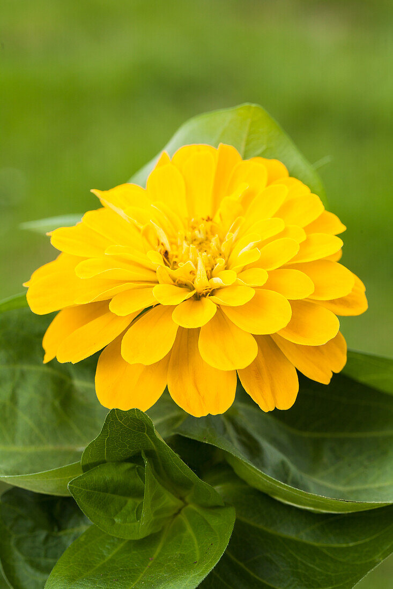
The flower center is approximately 0.018 meters in width.
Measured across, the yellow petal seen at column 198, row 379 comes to 0.015 meters.
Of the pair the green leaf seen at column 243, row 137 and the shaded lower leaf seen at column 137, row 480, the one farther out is the green leaf.
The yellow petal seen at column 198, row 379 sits 0.207 meters from the camera.
